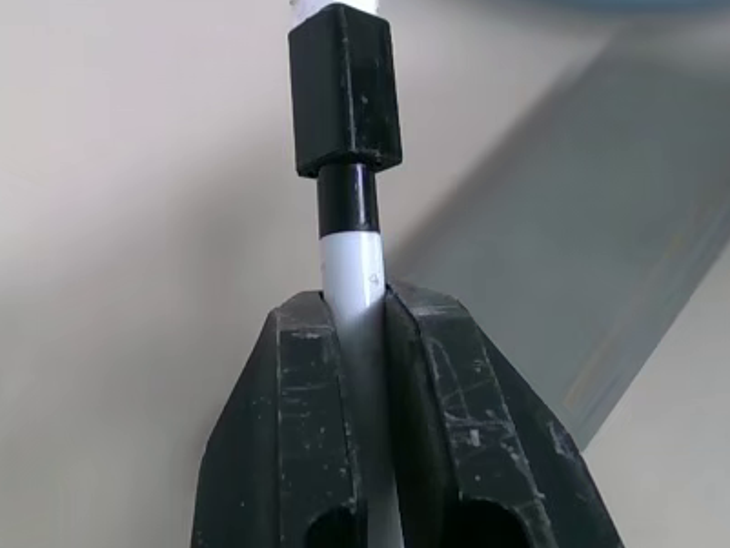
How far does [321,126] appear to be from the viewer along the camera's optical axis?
0.104 metres

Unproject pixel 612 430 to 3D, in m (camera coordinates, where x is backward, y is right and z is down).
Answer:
(-0.191, 0.062, 0.039)

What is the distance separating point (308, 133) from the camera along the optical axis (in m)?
0.106

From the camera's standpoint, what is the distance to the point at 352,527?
0.063 m

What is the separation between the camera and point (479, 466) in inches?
2.58

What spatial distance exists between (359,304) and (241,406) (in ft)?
0.090

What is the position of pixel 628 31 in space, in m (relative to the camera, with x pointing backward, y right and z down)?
(-0.263, 0.094, -0.087)

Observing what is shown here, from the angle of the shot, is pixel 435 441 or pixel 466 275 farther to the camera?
pixel 466 275

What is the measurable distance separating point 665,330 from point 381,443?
142 mm

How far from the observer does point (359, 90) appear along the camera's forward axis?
104 millimetres

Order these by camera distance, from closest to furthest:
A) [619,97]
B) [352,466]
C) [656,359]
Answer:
[352,466] → [656,359] → [619,97]

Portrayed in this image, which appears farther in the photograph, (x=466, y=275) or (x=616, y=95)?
(x=616, y=95)

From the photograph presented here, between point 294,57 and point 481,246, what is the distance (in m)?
0.114

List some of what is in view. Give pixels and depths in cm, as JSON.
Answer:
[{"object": "black-capped marker", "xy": [346, 148], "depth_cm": 10.1}]

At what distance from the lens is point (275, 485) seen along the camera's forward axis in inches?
2.48

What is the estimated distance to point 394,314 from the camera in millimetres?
89

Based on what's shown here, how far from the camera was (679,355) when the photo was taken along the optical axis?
0.202m
